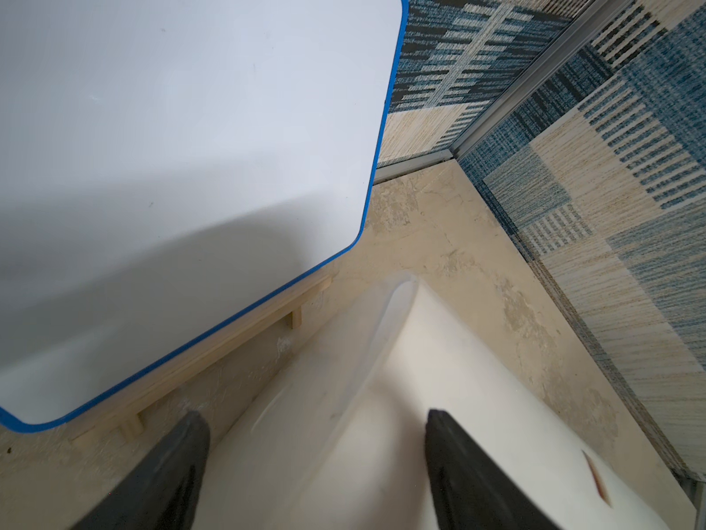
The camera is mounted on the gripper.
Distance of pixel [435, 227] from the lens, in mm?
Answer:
Somewhere near 530mm.
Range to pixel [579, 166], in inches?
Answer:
Looks like 22.4in.
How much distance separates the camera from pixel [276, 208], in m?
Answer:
Approximately 0.190m.
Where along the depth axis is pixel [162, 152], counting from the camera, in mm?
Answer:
I'd estimate 121mm.
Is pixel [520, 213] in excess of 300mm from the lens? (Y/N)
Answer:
Y
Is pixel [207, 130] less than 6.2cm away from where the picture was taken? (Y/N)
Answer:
N
